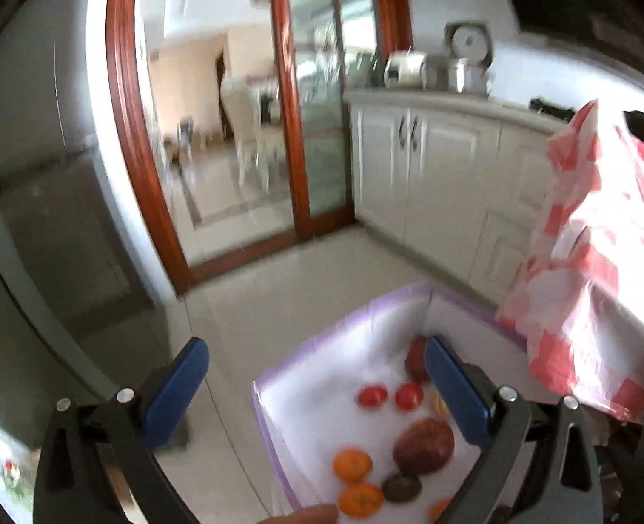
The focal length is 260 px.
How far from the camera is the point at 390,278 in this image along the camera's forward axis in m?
1.175

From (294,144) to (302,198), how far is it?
1.015 ft

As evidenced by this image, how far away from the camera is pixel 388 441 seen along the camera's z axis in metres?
0.250

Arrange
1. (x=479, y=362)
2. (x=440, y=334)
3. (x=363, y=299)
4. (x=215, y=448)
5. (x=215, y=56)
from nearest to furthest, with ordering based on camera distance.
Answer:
(x=479, y=362) → (x=440, y=334) → (x=215, y=448) → (x=363, y=299) → (x=215, y=56)

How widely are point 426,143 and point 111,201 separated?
124.7 cm

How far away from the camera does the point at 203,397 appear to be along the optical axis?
0.755m

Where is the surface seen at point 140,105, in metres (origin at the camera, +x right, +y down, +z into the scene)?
(-0.713, -0.624, 0.708)

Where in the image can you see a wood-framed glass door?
(292,113)

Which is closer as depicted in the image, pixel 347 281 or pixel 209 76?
pixel 347 281

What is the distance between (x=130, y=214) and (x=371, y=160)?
3.640 ft

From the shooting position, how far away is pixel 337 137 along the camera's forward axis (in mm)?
1356

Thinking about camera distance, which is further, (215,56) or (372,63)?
(215,56)

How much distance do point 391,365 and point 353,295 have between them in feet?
2.562

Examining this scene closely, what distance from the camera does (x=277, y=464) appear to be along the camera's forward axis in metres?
0.156

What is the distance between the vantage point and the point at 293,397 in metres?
0.255

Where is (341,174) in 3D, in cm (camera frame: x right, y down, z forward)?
(11.7, -51.4, 148.2)

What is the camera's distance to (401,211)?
114.2 cm

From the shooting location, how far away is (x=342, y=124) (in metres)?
1.326
